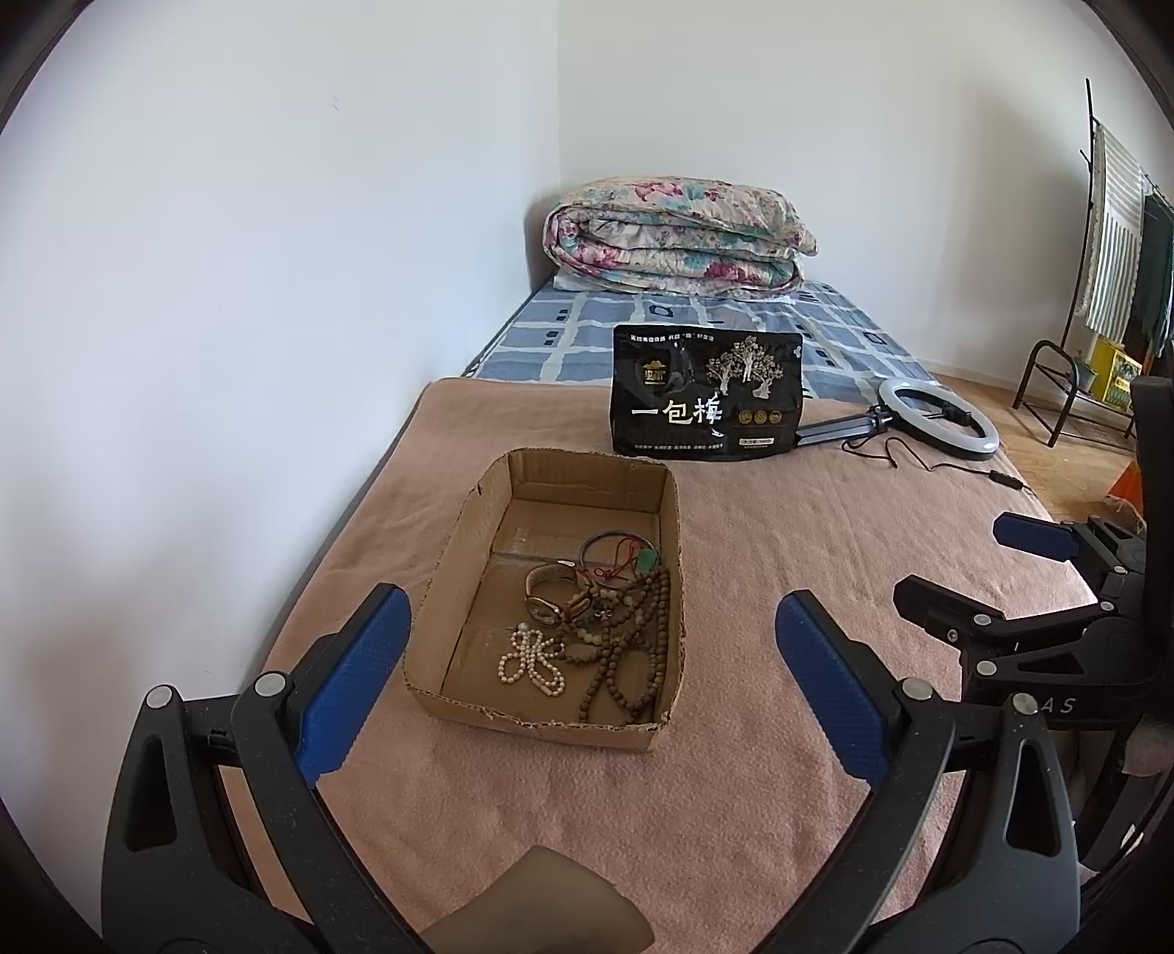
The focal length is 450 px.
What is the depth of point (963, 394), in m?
1.440
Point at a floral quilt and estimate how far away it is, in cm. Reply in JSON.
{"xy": [682, 236], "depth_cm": 106.6}
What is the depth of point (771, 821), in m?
0.209
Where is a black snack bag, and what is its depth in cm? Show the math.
Location: (695, 392)
Edges: (704, 460), (709, 327)
Apparent span = √((709 - 704)² + (460 - 327)²) = 133 px
Physical span ≈ 15.7 cm
Distance = focal length × physical span / apparent span = 450 × 15.7 / 133 = 53.1 cm
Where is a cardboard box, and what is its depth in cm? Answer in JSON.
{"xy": [536, 505], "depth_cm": 45.6}
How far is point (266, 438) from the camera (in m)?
0.335
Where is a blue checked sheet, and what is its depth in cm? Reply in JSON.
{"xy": [556, 339], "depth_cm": 88.9}
